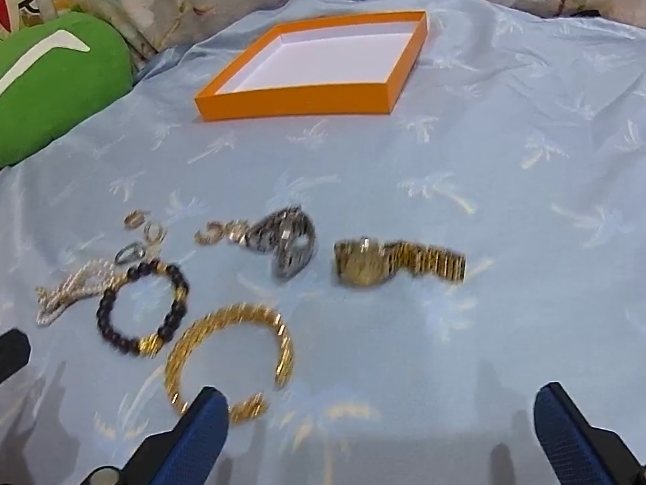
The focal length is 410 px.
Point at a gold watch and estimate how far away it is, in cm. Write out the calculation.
Pixel: (397, 260)
Edge pixels: (334, 264), (464, 257)
Apparent size = √((464 - 334)² + (264 - 257)²) = 130 px
True size ≈ 6.1 cm
Distance = focal length × true size / apparent size = 410 × 6.1 / 130 = 19.2 cm
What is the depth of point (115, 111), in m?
0.45
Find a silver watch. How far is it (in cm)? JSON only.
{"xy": [287, 240], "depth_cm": 19.7}
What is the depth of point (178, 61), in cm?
58.2
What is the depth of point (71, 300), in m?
0.20
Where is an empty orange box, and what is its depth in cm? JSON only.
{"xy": [300, 103], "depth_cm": 34.6}
